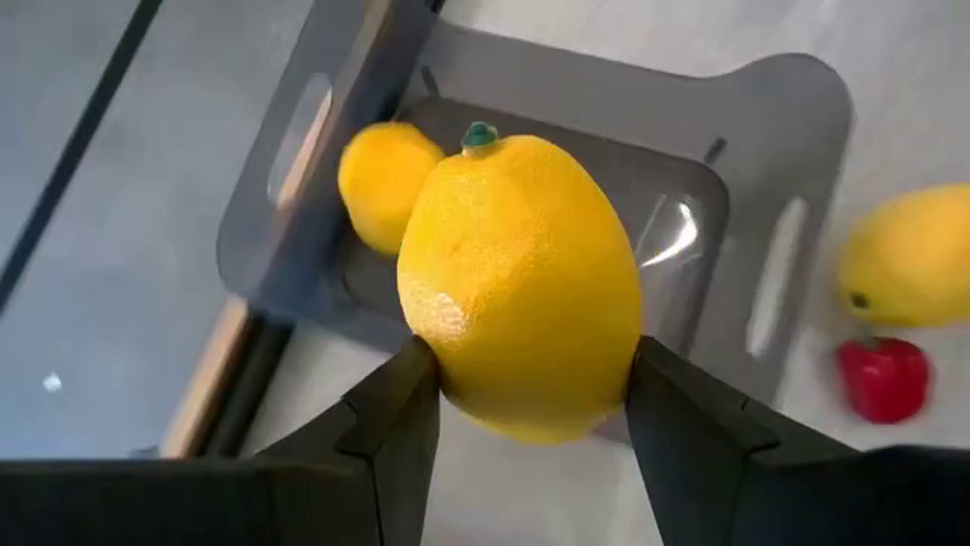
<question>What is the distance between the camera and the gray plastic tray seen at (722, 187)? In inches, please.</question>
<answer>9 inches</answer>
